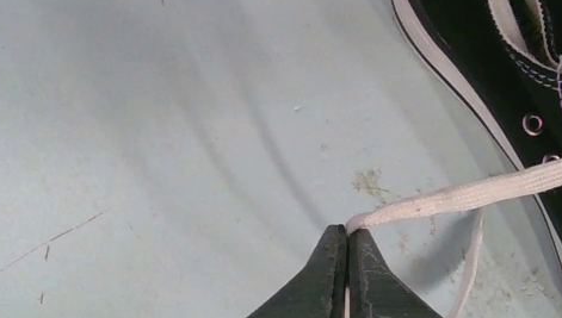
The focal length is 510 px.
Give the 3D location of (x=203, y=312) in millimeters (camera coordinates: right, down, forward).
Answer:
(-32, 65, 222)

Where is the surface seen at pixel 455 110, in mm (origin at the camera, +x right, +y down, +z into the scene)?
(75, -21, 212)

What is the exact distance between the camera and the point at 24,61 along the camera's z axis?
9.00 inches

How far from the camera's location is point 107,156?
0.226 m

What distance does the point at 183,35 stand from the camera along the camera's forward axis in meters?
0.223

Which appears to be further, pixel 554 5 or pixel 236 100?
pixel 236 100

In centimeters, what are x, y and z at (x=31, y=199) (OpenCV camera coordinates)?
(-10.2, 1.7, 22.9)

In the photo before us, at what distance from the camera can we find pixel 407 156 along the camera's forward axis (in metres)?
0.214

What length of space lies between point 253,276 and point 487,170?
110mm

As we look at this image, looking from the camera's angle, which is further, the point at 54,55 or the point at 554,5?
the point at 54,55

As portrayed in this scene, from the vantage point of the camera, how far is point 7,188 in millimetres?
229

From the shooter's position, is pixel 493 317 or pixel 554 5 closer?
pixel 554 5

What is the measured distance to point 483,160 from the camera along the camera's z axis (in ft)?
0.692

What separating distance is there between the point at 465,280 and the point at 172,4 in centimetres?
17.0

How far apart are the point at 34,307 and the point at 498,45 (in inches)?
8.35

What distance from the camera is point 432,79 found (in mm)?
213

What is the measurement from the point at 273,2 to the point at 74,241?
5.11 inches

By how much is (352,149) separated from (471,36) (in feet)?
0.224

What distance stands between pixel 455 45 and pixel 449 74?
0.67 inches

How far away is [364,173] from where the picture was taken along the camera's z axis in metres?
0.216

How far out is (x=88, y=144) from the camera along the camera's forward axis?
22.6 cm
